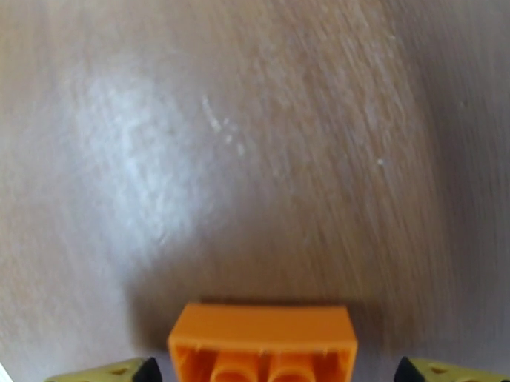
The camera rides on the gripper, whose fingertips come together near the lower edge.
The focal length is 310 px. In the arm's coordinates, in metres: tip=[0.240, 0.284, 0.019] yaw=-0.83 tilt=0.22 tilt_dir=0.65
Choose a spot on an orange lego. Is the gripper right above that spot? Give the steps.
Orange lego: pixel (250, 363)
Spot straight below the gripper: (292, 377)
Offset right in the image ≈ -0.012 m
Offset up in the image ≈ 0.014 m
Image right, in the arm's axes = (cos(yaw), sin(yaw)) = (cos(-0.83), sin(-0.83)) = (0.675, -0.738)
Image up, in the arm's axes = (-sin(yaw), cos(yaw)) = (0.738, 0.675)
Move = offset right × image right + offset up × image up = -0.012 × (0.675, -0.738) + 0.014 × (0.738, 0.675) = (0.002, 0.018) m
New position = tip + move = (0.240, 0.284) + (0.002, 0.018) = (0.242, 0.302) m
Distance to move = √(0.002² + 0.018²) = 0.018 m
Lined up (within 0.02 m)? 0.018 < 0.02, so yes
